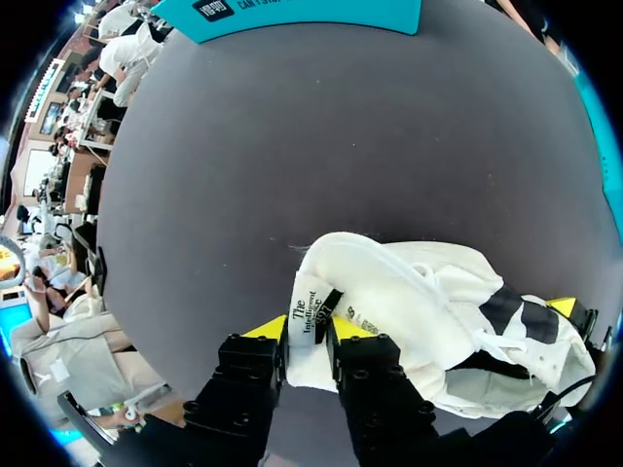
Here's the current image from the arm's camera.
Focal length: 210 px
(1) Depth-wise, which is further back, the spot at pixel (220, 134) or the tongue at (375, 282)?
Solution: Probably the spot at pixel (220, 134).
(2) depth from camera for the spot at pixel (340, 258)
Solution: 10.5 cm or so.
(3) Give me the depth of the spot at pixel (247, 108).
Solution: Close to 17.7 cm.
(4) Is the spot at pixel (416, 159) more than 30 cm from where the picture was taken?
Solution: no
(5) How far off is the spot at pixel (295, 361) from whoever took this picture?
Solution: 10.7 cm or so.
